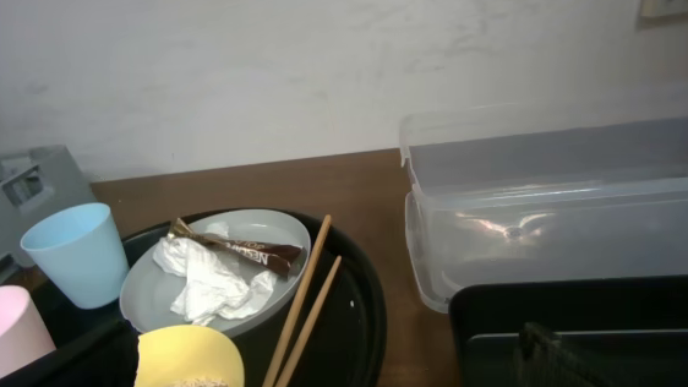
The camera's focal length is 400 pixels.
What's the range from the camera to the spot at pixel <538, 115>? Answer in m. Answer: I'd say 0.414 m.
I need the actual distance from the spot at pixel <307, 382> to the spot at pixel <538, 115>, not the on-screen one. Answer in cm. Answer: Looks like 33.6 cm.
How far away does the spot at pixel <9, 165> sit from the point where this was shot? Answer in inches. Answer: Somewhere near 22.5 in.
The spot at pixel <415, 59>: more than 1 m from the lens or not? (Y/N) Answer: N
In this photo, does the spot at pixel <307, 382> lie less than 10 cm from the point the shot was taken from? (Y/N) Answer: N
